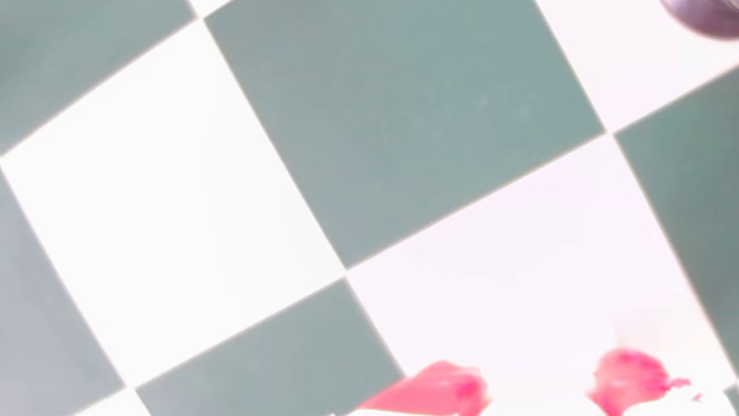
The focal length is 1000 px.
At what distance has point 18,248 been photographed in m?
0.130

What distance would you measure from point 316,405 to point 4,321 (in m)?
0.048

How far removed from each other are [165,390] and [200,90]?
0.136 feet

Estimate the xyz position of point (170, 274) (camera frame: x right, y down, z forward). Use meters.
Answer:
(-0.026, 0.009, 0.127)

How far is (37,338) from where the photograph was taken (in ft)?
0.435

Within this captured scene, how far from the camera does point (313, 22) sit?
0.116 m

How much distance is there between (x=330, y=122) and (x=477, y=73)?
0.018 meters

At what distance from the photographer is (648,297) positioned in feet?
0.383

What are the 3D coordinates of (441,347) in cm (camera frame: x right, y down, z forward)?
(0.9, 1.7, 12.3)

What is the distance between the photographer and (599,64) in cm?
11.2

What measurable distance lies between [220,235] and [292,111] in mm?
19

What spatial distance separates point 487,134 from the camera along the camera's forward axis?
0.116 m

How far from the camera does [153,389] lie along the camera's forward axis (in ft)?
0.430

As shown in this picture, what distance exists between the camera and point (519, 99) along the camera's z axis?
11.4 cm

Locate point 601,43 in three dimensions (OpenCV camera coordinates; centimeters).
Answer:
(2.7, -1.9, 11.1)

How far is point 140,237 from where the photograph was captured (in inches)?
4.97

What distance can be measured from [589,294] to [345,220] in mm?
31
